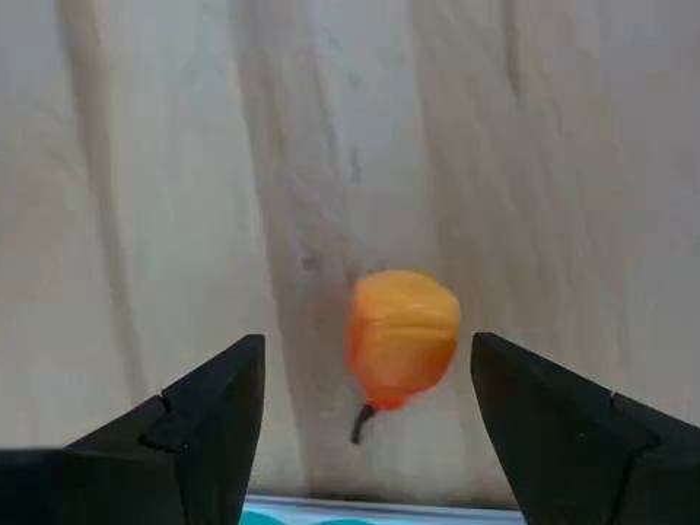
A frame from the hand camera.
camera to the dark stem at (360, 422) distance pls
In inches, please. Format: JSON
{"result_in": 5.3}
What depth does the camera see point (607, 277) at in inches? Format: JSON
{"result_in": 5.2}
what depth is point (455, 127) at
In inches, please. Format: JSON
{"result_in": 5.1}
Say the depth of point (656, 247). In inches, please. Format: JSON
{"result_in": 5.1}
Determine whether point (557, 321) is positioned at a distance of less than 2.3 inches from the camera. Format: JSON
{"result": false}
